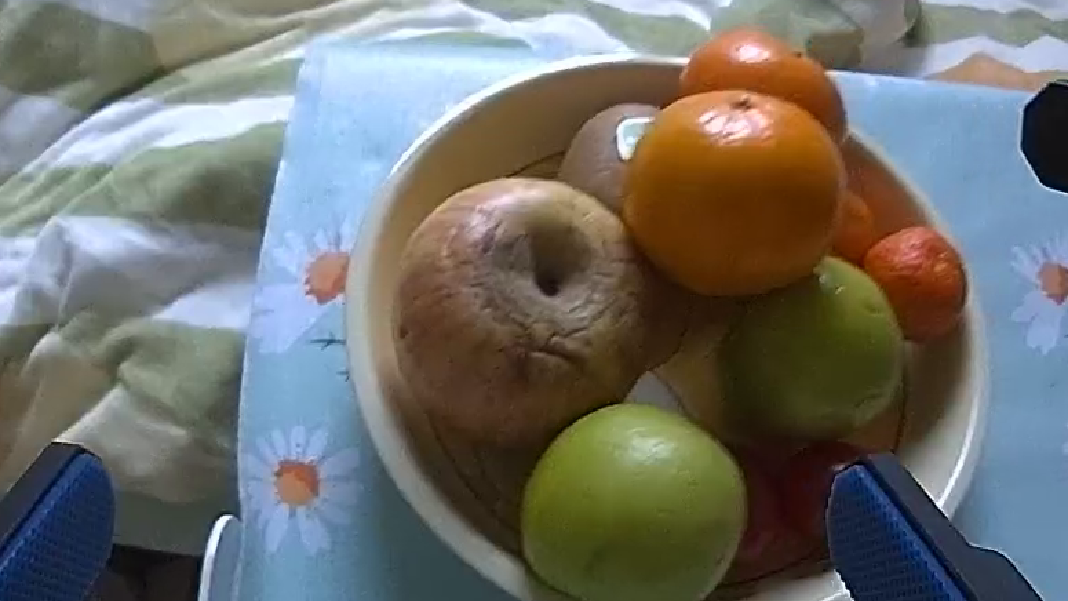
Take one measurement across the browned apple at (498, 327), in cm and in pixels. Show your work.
Physical size: about 6.9 cm
Endpoints: (413, 395), (623, 228)
Size in pixels = sqrt((623 - 413)^2 + (395 - 228)^2) = 268 px
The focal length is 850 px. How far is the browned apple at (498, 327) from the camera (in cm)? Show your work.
Distance = focal length * physical size / size in pixels = 850 * 6.9 / 268 = 21.9 cm
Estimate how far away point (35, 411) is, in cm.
45.5
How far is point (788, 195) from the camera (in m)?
0.203
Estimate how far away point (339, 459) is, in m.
0.243
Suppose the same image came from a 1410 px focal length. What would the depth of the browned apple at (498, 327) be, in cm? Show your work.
Distance = focal length * physical size / size in pixels = 1410 * 6.9 / 268 = 36.3 cm
